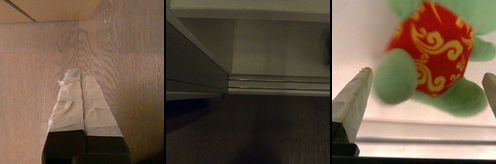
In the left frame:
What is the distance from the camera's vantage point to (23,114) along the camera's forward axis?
559 millimetres

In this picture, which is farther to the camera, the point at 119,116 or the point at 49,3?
the point at 119,116

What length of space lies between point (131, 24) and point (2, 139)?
1.899 ft

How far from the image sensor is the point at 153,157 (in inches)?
24.71

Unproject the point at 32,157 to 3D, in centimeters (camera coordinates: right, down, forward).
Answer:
(-18.1, 27.3, 59.5)

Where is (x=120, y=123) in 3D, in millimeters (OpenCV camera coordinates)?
(129, 139, 589)

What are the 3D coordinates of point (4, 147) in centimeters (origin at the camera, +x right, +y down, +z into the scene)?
(-28.2, 23.9, 58.0)

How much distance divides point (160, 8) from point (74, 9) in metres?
0.305

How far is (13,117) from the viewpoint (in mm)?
559

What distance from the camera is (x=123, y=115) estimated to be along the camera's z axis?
58.5cm

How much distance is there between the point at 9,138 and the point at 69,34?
41.4cm

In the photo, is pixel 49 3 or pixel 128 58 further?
pixel 128 58

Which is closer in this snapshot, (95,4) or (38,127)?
(95,4)

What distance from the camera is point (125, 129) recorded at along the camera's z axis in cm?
59.6

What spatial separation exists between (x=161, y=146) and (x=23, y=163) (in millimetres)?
497

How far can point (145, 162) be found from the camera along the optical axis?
0.613 m

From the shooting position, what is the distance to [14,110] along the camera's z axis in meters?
0.553

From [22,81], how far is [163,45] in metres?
0.457

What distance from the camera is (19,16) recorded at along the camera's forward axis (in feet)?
1.284

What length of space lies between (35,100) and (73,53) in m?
0.200

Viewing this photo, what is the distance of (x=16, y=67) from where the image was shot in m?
0.524
